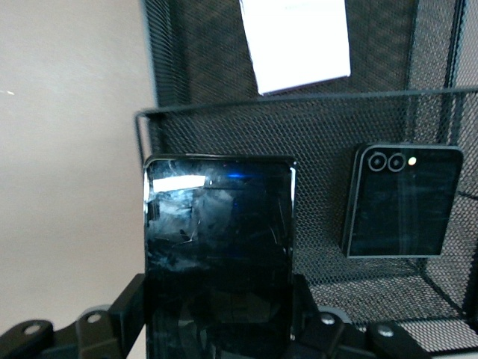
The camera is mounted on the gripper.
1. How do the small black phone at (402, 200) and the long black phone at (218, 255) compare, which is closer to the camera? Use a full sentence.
Of the long black phone at (218, 255) and the small black phone at (402, 200), the one nearer the lens is the long black phone.
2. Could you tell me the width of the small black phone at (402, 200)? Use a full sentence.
To fit around the small black phone at (402, 200), the fingers should spread 7.3 centimetres.
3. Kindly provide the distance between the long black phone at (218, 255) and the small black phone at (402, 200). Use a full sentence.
The long black phone at (218, 255) and the small black phone at (402, 200) are 13.8 centimetres apart.
